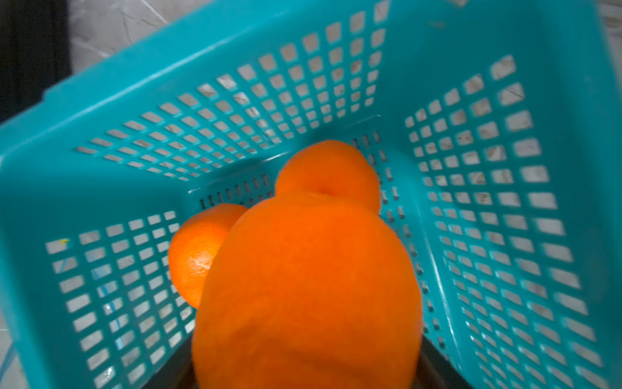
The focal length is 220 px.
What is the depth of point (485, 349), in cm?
15.6
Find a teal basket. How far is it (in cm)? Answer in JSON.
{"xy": [471, 95], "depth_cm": 9.7}
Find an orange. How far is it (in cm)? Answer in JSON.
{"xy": [329, 169], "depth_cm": 12.7}
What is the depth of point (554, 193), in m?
0.081
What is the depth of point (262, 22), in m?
0.080
